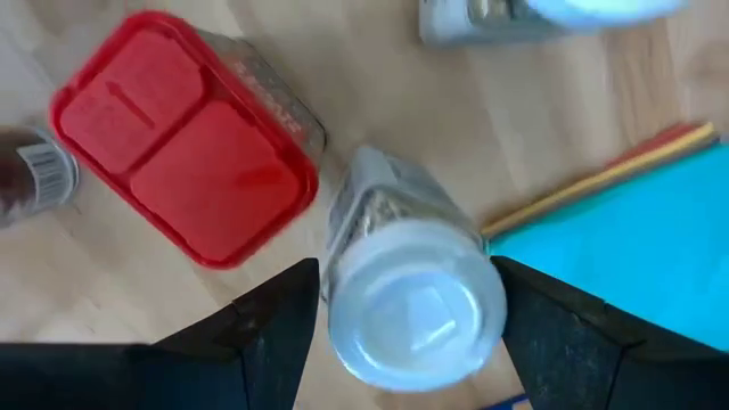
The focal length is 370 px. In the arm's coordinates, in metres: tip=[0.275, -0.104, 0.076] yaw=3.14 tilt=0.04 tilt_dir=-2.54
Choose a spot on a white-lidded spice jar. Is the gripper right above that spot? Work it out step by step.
White-lidded spice jar: pixel (412, 306)
Going straight down, the gripper lands at: (401, 272)
Error right in the image ≈ 0.001 m
Error up in the image ≈ 0.001 m
Image right, in the arm's axes = (cos(yaw), sin(yaw)) = (cos(3.14), sin(3.14)) = (-1.000, 0.002)
Image up, in the arm's axes = (-sin(yaw), cos(yaw)) = (-0.002, -1.000)
Move = error right · image right + error up · image up = 0.001 · (-1.000, 0.002) + 0.001 · (-0.002, -1.000) = (-0.001, -0.001) m
New position = tip + move = (0.275, -0.104) + (-0.001, -0.001) = (0.274, -0.105) m
Length of the move = √((-0.001)² + (-0.001)²) = 0.001 m
Lined up (within 0.02 m)? 0.001 < 0.02, so yes
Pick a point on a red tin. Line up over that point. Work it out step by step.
Red tin: pixel (182, 136)
Going straight down, the gripper lands at: (401, 272)
Error right in the image ≈ -0.058 m
Error up in the image ≈ 0.040 m
Image right, in the arm's axes = (cos(yaw), sin(yaw)) = (cos(3.14), sin(3.14)) = (-1.000, 0.002)
Image up, in the arm's axes = (-sin(yaw), cos(yaw)) = (-0.002, -1.000)
Move = error right · image right + error up · image up = -0.058 · (-1.000, 0.002) + 0.040 · (-0.002, -1.000) = (0.058, -0.040) m
New position = tip + move = (0.275, -0.104) + (0.058, -0.040) = (0.333, -0.144) m
Length of the move = √(0.058² + (-0.040)²) = 0.070 m
Lined up already (within 0.02 m)? 0.070 ≥ 0.02, so no
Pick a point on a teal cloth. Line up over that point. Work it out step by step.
Teal cloth: pixel (638, 251)
Going straight down, the gripper lands at: (401, 272)
Error right in the image ≈ 0.136 m
Error up in the image ≈ -0.031 m, ignoring height (the point only appears above the landing spot because of the viewpoint)
Image right, in the arm's axes = (cos(yaw), sin(yaw)) = (cos(3.14), sin(3.14)) = (-1.000, 0.002)
Image up, in the arm's axes = (-sin(yaw), cos(yaw)) = (-0.002, -1.000)
Move = error right · image right + error up · image up = 0.136 · (-1.000, 0.002) + (-0.031) · (-0.002, -1.000) = (-0.136, 0.031) m
New position = tip + move = (0.275, -0.104) + (-0.136, 0.031) = (0.139, -0.073) m
Length of the move = √((-0.136)² + 0.031²) = 0.139 m
Lined up already (within 0.02 m)? 0.139 ≥ 0.02, so no
